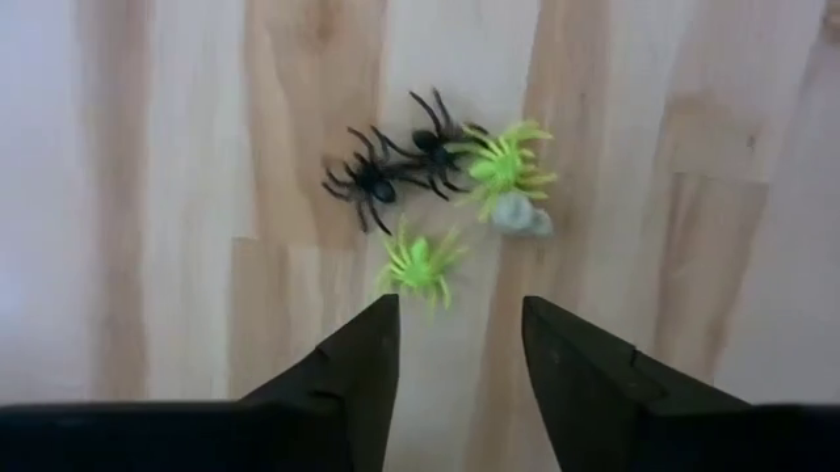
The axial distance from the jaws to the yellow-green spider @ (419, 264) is 3.2 centimeters.
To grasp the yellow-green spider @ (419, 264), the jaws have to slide left.
